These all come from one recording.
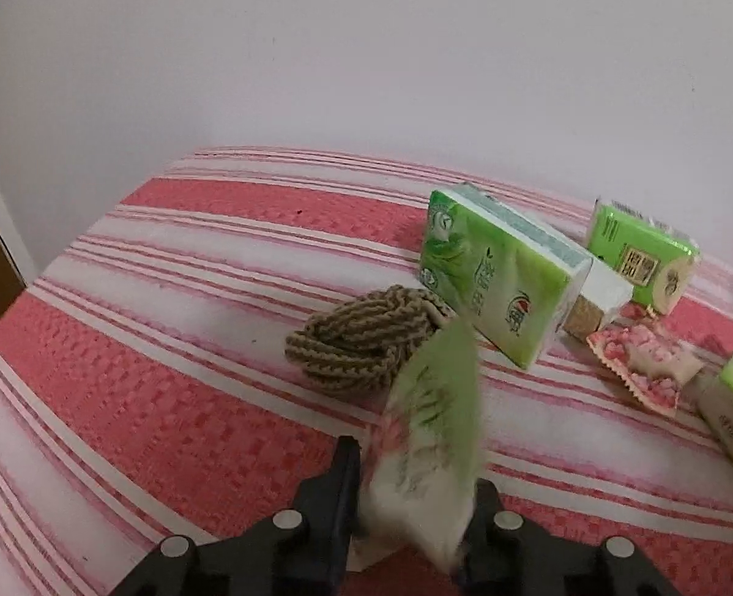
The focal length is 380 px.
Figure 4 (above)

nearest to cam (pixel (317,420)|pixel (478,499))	pixel (478,499)
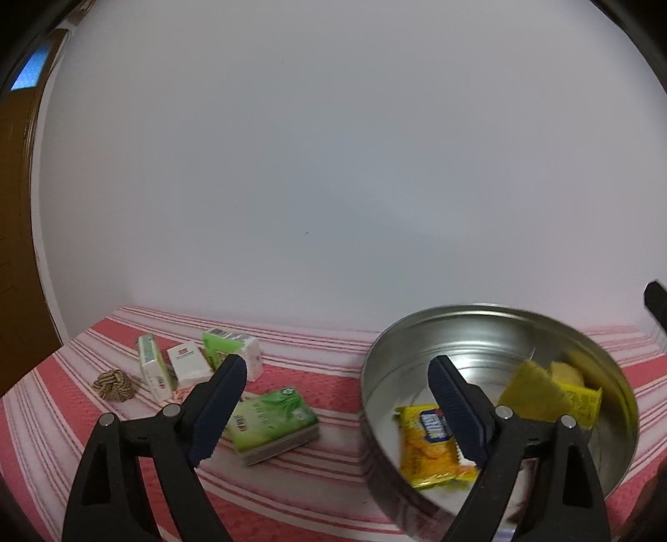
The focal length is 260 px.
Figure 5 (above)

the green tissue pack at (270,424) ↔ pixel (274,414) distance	1 cm
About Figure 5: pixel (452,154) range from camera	24 cm
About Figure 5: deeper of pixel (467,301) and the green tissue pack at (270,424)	pixel (467,301)
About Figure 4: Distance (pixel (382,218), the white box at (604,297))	15 cm
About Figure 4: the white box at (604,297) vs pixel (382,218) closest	the white box at (604,297)
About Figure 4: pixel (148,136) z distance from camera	37 cm
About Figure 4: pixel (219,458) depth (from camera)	12 cm
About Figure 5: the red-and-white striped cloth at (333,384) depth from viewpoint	27 cm
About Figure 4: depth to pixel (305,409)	14 cm
